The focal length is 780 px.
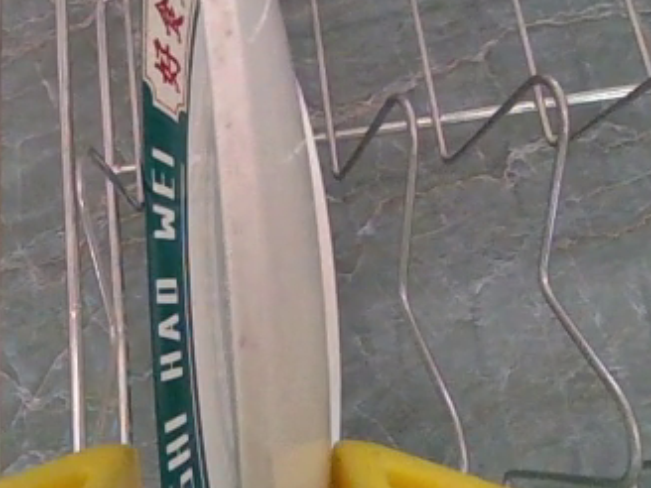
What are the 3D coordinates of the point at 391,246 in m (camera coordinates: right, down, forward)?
(0.020, 0.001, 0.249)

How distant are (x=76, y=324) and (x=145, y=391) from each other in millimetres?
33

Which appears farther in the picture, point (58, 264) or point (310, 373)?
point (58, 264)

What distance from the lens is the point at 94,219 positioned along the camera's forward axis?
25.9 cm

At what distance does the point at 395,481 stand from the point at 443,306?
16.3cm

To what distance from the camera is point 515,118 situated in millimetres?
254

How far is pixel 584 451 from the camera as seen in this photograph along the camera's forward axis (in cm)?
23.3

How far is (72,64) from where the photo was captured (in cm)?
27.2

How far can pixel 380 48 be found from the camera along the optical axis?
0.26 m

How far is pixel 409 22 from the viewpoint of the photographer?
26.3 centimetres

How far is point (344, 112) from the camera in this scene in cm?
25.9

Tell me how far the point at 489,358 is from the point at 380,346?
0.105ft

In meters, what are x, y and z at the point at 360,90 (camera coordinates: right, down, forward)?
(0.011, -0.052, 0.260)

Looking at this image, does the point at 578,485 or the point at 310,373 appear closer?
the point at 310,373

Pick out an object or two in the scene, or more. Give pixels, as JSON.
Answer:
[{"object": "wire dish rack", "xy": [582, 175]}]

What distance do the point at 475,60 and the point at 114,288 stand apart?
0.14m

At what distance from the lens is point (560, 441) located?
0.767ft

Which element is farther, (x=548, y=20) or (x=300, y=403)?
(x=548, y=20)
